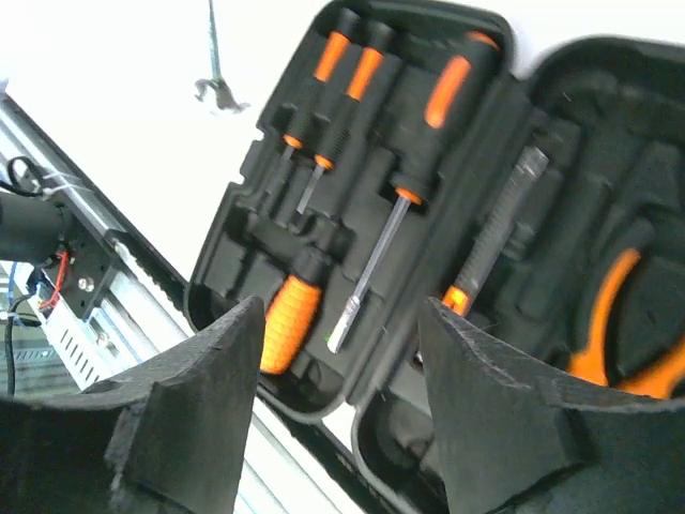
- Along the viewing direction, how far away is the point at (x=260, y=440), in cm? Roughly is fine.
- Somewhere near 29 cm.
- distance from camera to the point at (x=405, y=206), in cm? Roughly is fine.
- Its depth is about 24 cm.
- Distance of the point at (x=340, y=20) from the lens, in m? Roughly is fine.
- It's 0.27 m away.
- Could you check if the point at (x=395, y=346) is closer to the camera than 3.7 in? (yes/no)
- No
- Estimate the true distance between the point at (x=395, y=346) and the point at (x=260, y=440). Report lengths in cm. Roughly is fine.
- Straight line: 13 cm.
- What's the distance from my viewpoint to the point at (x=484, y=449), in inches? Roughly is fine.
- Looks like 3 in.
